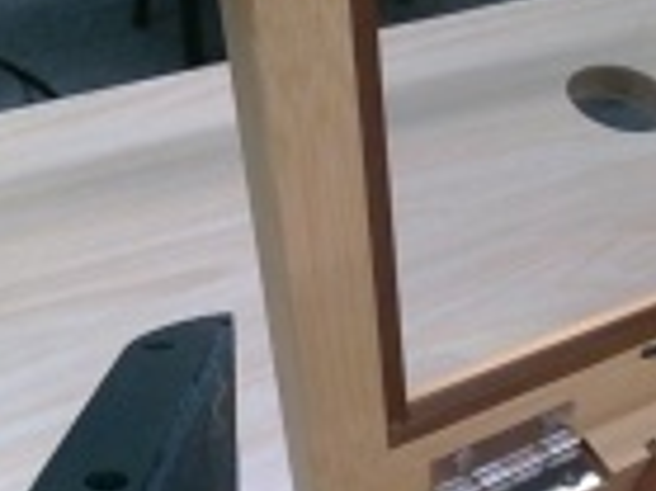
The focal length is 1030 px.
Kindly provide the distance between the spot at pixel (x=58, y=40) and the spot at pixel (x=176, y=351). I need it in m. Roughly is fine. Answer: It's about 1.53 m.
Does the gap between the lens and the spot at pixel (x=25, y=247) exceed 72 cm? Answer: no
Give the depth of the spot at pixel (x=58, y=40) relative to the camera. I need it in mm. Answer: Roughly 1554 mm from the viewpoint.
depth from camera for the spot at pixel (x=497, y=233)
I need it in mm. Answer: It's 214 mm away.
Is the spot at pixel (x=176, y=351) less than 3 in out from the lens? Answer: no
